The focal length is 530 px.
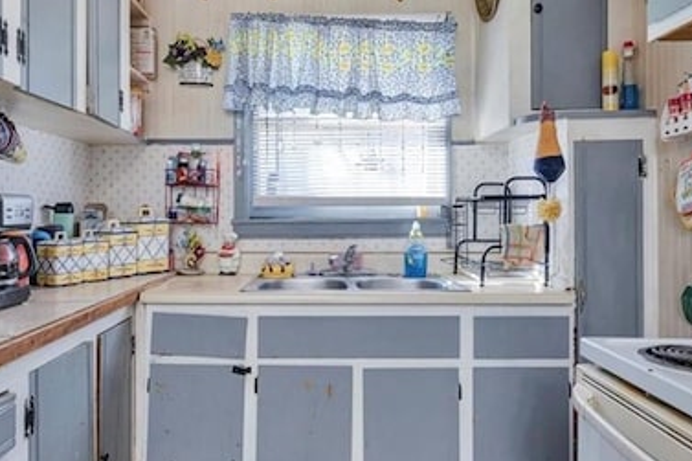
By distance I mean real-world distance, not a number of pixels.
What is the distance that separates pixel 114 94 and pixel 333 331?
129 cm

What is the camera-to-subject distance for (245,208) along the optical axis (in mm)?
2600

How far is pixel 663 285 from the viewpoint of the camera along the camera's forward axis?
2.09 metres

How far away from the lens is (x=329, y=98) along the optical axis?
2568 millimetres

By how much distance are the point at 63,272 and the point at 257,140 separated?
1135 millimetres

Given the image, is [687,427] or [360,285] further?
[360,285]

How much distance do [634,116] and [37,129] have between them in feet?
7.79

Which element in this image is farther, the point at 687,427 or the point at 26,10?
the point at 26,10

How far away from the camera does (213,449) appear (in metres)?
1.92

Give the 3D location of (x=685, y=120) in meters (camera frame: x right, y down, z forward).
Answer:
(1.13, -0.38, 1.83)

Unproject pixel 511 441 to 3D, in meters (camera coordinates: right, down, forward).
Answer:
(0.58, 0.75, 1.98)

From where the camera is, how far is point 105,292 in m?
1.72

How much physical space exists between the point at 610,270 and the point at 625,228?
0.56 feet

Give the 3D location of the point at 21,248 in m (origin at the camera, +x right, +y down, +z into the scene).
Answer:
(-0.96, 0.05, 1.49)

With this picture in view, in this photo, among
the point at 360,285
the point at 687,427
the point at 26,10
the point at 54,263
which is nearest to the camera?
the point at 687,427

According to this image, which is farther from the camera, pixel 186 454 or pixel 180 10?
pixel 180 10

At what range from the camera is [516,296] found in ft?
6.44

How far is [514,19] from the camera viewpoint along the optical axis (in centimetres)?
223

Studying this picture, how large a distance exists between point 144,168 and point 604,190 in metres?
2.07

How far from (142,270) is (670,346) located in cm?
190

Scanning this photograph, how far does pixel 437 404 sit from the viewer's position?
1965 mm

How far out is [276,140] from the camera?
103 inches

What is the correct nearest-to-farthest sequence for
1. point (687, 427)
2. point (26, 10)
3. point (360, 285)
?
point (687, 427), point (26, 10), point (360, 285)
